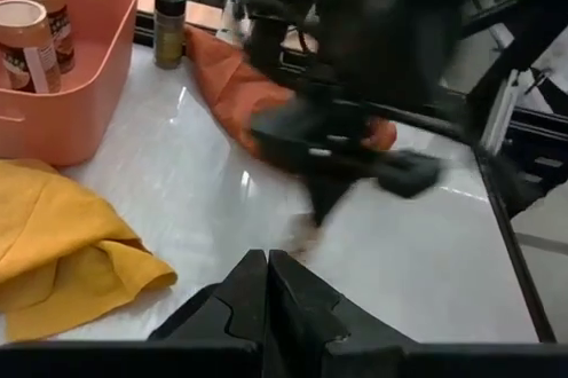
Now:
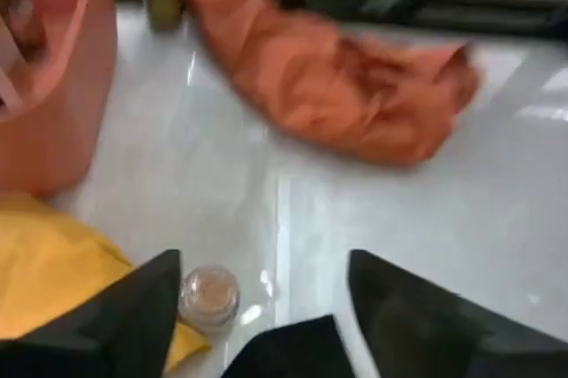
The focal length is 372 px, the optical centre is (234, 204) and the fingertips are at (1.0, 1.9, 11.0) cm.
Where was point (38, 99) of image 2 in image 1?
[77, 86]
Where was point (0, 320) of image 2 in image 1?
[22, 238]
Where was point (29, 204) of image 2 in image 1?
[49, 169]
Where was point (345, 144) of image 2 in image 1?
[288, 165]
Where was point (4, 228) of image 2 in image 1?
[33, 177]
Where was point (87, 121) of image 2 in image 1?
[103, 116]
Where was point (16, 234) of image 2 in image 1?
[42, 182]
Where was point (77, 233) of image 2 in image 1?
[85, 190]
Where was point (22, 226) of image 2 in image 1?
[47, 177]
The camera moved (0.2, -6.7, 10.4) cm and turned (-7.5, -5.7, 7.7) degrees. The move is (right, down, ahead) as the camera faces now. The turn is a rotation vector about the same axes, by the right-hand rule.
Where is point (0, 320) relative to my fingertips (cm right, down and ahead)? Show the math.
In image 1: (22, 238)
Lens distortion: small
Corrected for the turn = (22, 238) rotated by (7.5, 5.7, -7.7) degrees = (73, 213)
Parallax in y = 213 - 320 = -107 px
Pixels from centre = 213 - 204 = 9 px
Depth = (focal length × move down - pixels from centre × move ahead) / parallax = (372 × (-6.7) - 9 × 10.4) / (-107) = (-2492.4 - 93.6) / (-107) = -2586 / (-107) = 24.2 cm
Right of the camera ≈ -15.5 cm
Down from the camera ≈ 7.6 cm
From the fingertips = (right, down, depth) - fingertips = (-15.5, 7.6, 24.2) - (1.0, 1.9, 11.0) = (-16.5, 5.7, 13.2) cm
If I closed now, would that point be between the fingertips? no
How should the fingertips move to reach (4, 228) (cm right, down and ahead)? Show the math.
In image 1: (33, 177)
Lens distortion: small
Corrected for the turn = (33, 177) rotated by (7.5, 5.7, -7.7) degrees = (71, 154)
Parallax in y = 154 - 228 = -74 px
Pixels from centre = 154 - 204 = -50 px
Depth = (focal length × move down - pixels from centre × move ahead) / parallax = (372 × (-6.7) - (-50) × 10.4) / (-74) = (-2492.4 - (-520)) / (-74) = -1972.4 / (-74) = 26.7 cm
Right of the camera ≈ -16.8 cm
Down from the camera ≈ 1.7 cm
From the fingertips = (right, down, depth) - fingertips = (-16.8, 1.7, 26.7) - (1.0, 1.9, 11.0) = (-17.8, -0.2, 15.7) cm
If I closed now, would that point be between the fingertips? no
